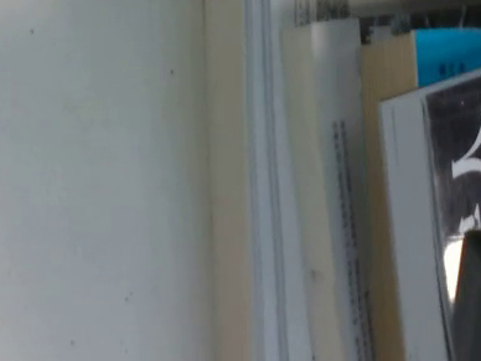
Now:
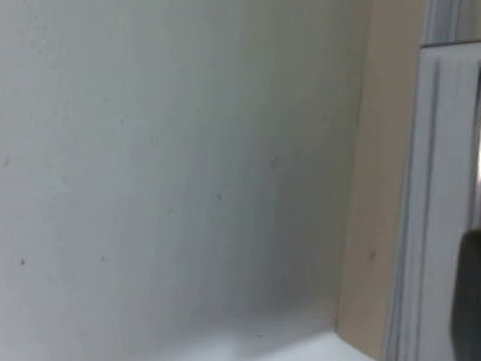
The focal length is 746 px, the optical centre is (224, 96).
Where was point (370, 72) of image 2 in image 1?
[215, 196]
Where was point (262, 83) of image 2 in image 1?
[102, 225]
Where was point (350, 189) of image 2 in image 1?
[213, 313]
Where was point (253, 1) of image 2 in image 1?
[83, 148]
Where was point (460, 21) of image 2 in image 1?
[275, 142]
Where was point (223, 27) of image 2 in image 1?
[54, 178]
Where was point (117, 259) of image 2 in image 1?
out of view
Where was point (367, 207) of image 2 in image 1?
[229, 330]
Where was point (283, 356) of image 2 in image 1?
out of view
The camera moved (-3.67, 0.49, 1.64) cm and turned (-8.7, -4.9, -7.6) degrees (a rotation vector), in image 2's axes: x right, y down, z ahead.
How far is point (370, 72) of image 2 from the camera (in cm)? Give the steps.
Same point in image 1: (215, 196)
Lens distortion: small
Without the rotation = (215, 196) rotated by (8.7, 4.9, 7.6) degrees = (273, 85)
Disparity in x = 273 - 370 = -97 px
Pixels from centre = 273 - 224 = 49 px
Depth = (focal length * move right - pixels from centre * move ahead) / disparity = (746 * (-3.67) - 49 * 1.64) / (-97) = (-2737.82 - 80.36) / (-97) = -2818.18 / (-97) = 29.1 cm
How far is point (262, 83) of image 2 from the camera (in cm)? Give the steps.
Same point in image 1: (102, 225)
Lens distortion: small
Without the rotation = (102, 225) rotated by (8.7, 4.9, 7.6) degrees = (160, 97)
Disparity in x = 160 - 262 = -102 px
Pixels from centre = 160 - 224 = -64 px
Depth = (focal length * move right - pixels from centre * move ahead) / disparity = (746 * (-3.67) - (-64) * 1.64) / (-102) = (-2737.82 - (-104.96)) / (-102) = -2632.86 / (-102) = 25.8 cm
